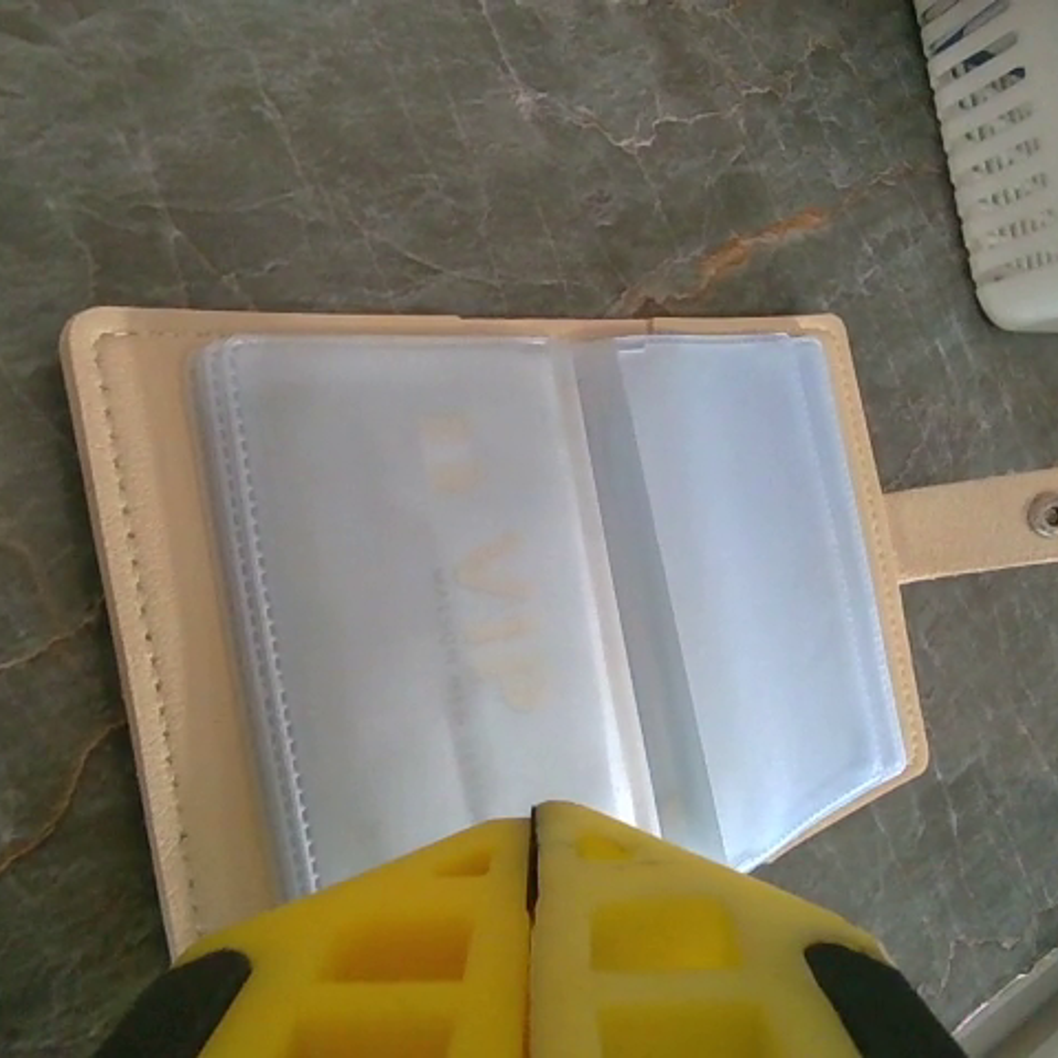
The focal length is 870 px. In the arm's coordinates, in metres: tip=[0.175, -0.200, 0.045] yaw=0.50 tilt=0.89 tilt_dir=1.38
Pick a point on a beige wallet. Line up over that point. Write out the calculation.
Beige wallet: pixel (126, 358)
Where the gripper would land: (414, 825)
Offset right in the picture ≈ -0.040 m
Offset up in the picture ≈ 0.057 m
Picture right, in the arm's axes = (cos(yaw), sin(yaw)) = (cos(0.50), sin(0.50)) = (0.878, 0.479)
Picture up, in the arm's axes = (-sin(yaw), cos(yaw)) = (-0.479, 0.878)
Move = offset right × picture right + offset up × picture up = -0.040 × (0.878, 0.479) + 0.057 × (-0.479, 0.878) = (-0.062, 0.031) m
Goal = tip + move = (0.175, -0.200) + (-0.062, 0.031) = (0.113, -0.169) m
Length of the move = √((-0.062)² + 0.031²) = 0.069 m
Lined up already (within 0.02 m)? 0.069 ≥ 0.02, so no
